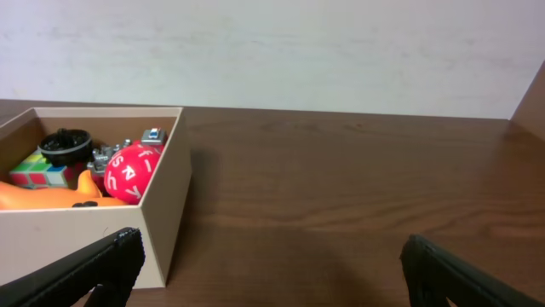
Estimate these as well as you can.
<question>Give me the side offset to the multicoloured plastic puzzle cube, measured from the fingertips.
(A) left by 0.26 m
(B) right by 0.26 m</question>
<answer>(A)</answer>
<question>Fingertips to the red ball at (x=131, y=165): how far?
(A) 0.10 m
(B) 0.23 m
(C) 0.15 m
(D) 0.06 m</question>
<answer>(B)</answer>
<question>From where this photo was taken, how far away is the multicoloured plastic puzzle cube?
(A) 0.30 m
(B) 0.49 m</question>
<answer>(A)</answer>
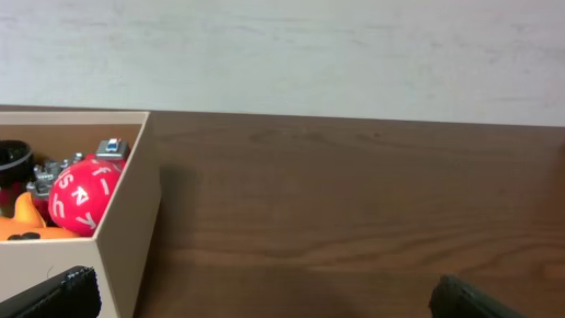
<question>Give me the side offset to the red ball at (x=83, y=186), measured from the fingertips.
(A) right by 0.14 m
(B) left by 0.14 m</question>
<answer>(B)</answer>
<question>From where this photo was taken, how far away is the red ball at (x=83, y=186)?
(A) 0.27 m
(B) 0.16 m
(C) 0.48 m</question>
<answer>(A)</answer>
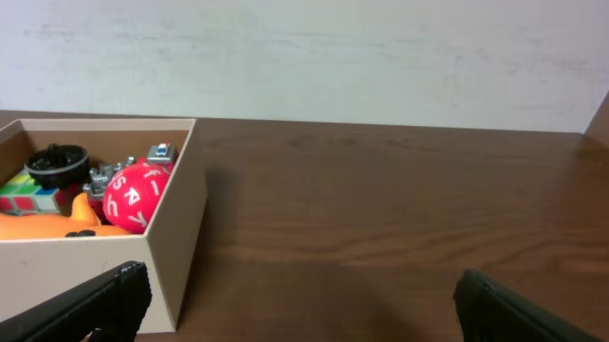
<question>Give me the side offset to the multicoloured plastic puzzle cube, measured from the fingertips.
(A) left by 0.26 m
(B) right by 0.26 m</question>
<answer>(A)</answer>
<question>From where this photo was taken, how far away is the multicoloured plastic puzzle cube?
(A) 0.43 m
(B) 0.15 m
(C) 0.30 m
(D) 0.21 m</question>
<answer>(C)</answer>
